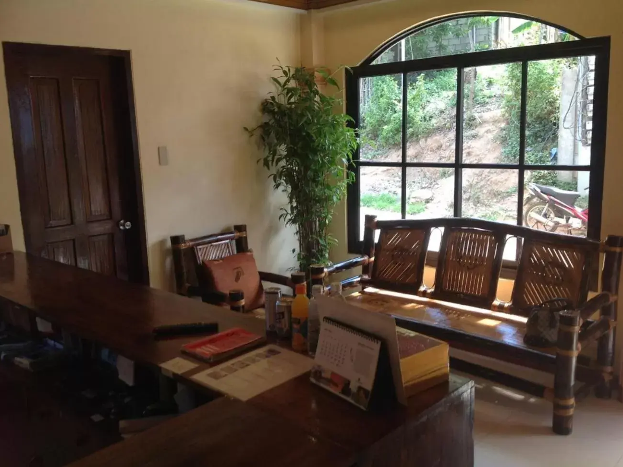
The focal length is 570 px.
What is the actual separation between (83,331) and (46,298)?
0.48 m

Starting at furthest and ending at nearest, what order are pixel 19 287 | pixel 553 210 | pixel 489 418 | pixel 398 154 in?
pixel 398 154, pixel 553 210, pixel 489 418, pixel 19 287

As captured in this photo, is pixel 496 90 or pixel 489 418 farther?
pixel 496 90

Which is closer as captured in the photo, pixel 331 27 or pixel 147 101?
pixel 147 101

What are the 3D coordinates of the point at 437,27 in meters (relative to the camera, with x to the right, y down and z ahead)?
(0.90, -1.48, 4.09)

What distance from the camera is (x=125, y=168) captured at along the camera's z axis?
12.5 ft

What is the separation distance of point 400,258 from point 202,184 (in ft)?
4.99

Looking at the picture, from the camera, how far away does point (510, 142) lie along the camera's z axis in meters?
3.80

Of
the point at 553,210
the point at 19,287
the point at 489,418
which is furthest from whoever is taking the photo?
the point at 553,210

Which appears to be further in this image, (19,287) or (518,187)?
(518,187)

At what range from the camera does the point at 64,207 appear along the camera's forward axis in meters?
3.51

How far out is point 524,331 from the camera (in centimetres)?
313

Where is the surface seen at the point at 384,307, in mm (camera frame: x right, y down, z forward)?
(470, 476, 3671)

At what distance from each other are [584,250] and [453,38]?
5.82 ft

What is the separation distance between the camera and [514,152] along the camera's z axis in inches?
149

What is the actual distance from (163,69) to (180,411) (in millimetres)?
2678

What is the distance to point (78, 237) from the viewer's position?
360 centimetres

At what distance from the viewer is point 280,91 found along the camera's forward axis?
14.9 ft

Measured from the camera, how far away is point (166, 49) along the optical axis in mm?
3850

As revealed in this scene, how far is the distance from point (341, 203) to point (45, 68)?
2.46 meters

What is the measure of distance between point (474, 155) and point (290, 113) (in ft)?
4.47

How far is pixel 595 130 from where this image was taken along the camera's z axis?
3.37 m

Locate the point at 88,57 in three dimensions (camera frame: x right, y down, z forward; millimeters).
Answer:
(-1393, -1099, 3562)
